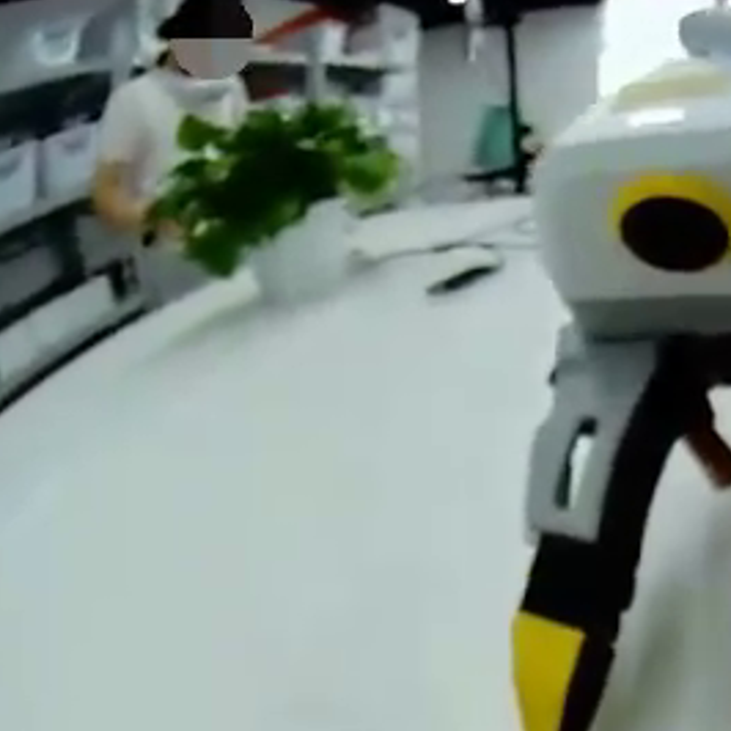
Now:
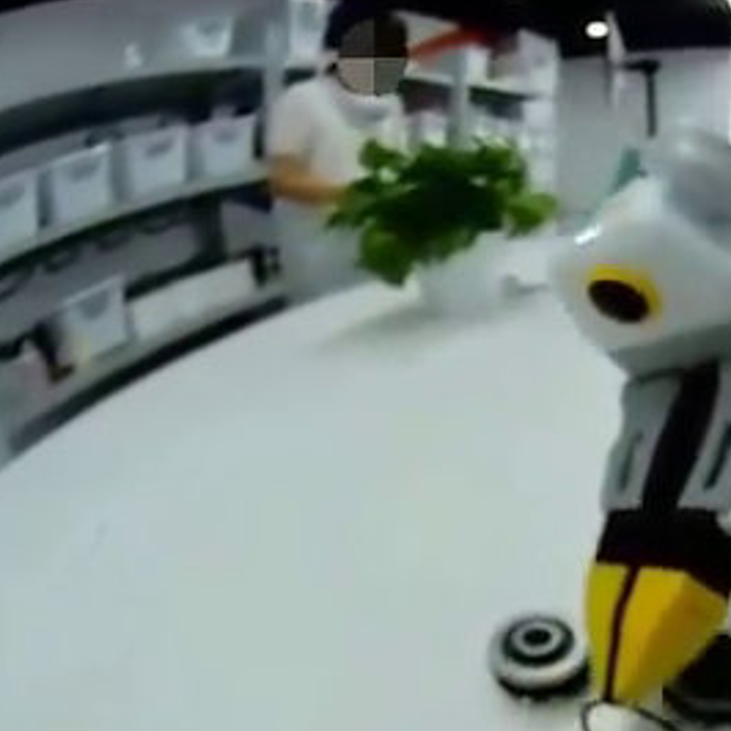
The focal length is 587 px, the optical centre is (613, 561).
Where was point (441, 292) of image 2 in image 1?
[275, 276]
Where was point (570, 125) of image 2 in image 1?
[431, 97]
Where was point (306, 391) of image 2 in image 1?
[122, 414]
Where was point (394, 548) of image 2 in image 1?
[171, 625]
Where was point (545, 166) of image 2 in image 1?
[408, 141]
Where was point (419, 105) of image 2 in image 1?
[273, 90]
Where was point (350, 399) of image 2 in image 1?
[161, 417]
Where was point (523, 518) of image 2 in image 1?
[329, 556]
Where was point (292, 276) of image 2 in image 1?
[148, 285]
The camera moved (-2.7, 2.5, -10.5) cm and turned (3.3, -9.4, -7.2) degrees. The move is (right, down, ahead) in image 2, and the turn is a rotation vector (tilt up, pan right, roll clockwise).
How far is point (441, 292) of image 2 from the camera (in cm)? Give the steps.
In image 1: (275, 276)
Lens distortion: too large to triangulate
Depth ≈ 81.2 cm
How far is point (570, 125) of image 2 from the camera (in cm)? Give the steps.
In image 1: (431, 97)
Lens distortion: too large to triangulate
Depth ≈ 362.8 cm
